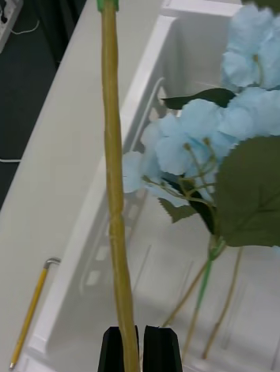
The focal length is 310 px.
Estimate how far the bin at (145, 88) lies from the spot at pixel (1, 144) in the physical scene. (Unit: cm) Answer in JSON. Answer: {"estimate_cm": 120.2}
camera to the bin at (145, 88) distance pls
(Unit: cm) Answer in JSON. Answer: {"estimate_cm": 29.5}
How much farther from the viewer is the spot at pixel (1, 243) than the spot at pixel (191, 182) (cm)? Answer in JSON. Answer: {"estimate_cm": 16.5}
Is the spot at pixel (156, 161) less than 60 centimeters away from where the picture was taken? Answer in JSON. Answer: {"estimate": true}
the depth at the spot at pixel (51, 294) (cm)? Answer in JSON. Answer: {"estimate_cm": 27.3}
